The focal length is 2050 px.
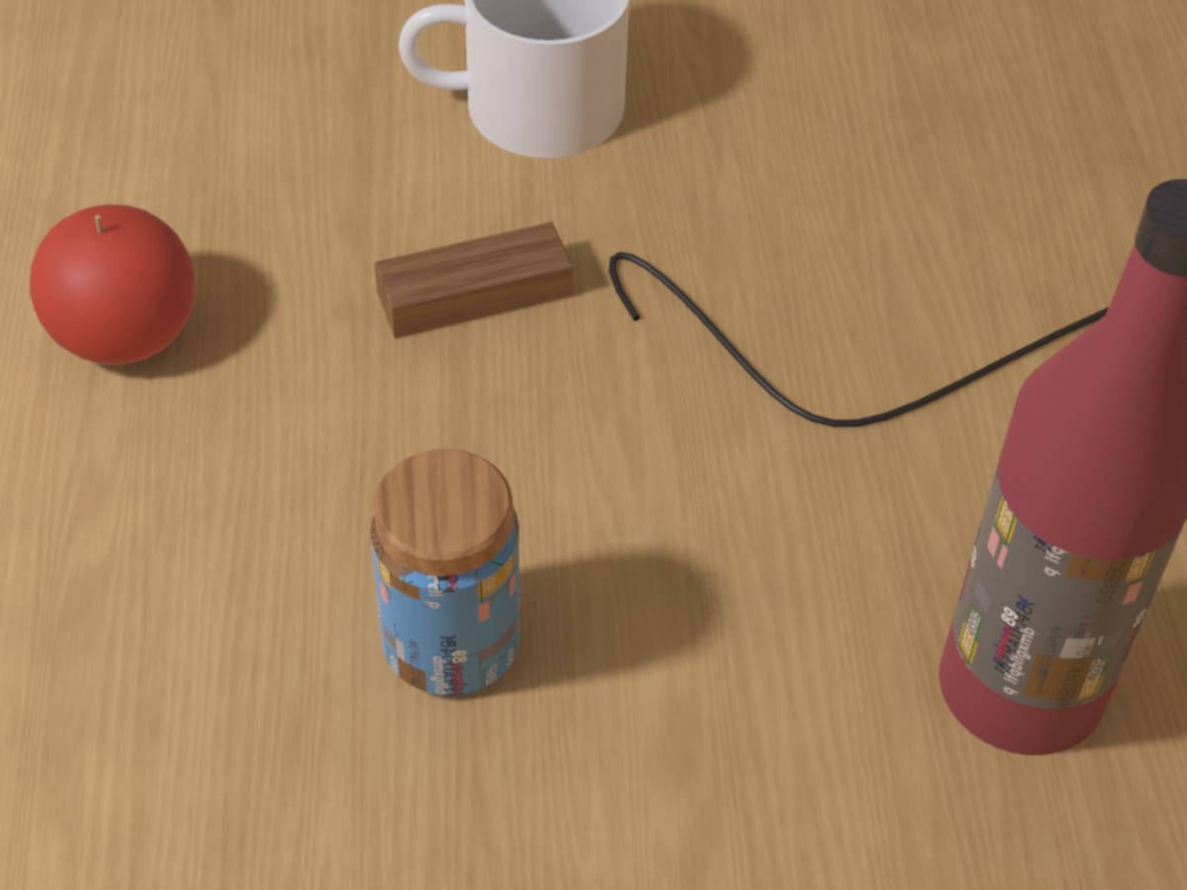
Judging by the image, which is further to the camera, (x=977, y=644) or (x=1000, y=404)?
(x=1000, y=404)

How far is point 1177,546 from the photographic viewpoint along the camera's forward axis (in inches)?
38.39

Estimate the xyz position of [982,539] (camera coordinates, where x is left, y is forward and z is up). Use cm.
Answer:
(-15.9, 83.6, -3.9)

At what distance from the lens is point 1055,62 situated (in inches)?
46.80

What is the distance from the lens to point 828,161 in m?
1.13

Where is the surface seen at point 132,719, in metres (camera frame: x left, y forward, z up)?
(0.204, 0.903, -0.121)

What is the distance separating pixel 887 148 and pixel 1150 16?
8.06 inches

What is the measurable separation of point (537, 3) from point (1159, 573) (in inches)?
20.47

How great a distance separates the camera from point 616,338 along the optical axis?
104.8cm

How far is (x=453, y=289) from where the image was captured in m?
1.03

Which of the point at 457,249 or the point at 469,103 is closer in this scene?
the point at 457,249

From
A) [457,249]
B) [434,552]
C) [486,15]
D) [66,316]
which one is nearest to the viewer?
[434,552]

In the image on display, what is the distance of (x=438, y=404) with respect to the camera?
1.02 m

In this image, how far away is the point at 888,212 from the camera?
1.11 m

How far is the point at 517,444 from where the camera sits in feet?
3.29

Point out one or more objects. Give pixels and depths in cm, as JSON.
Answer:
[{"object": "mug", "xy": [534, 75], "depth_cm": 108.3}, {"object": "bottle", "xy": [1080, 511], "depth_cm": 76.6}]

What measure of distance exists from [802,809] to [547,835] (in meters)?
0.11

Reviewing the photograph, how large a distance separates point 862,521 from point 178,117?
453 millimetres
